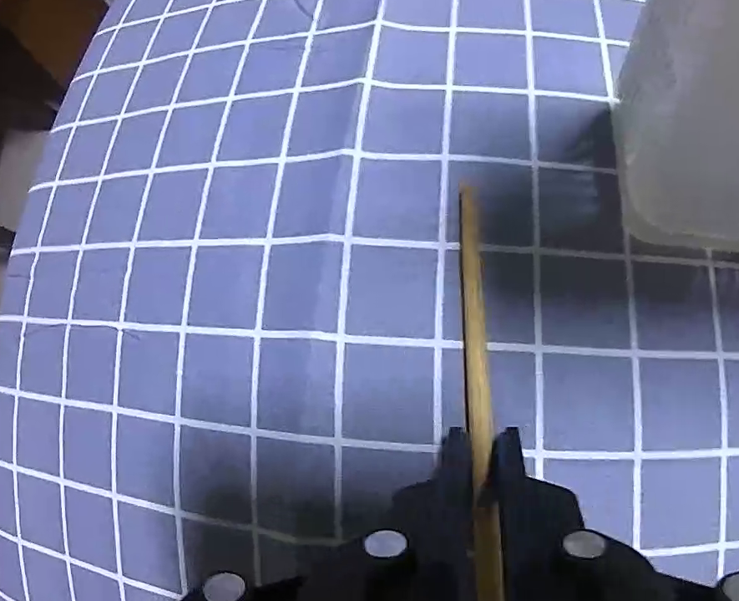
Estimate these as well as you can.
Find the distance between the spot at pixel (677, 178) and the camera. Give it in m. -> 0.091
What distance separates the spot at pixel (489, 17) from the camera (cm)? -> 15.9
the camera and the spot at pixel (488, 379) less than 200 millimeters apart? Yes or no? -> Yes.
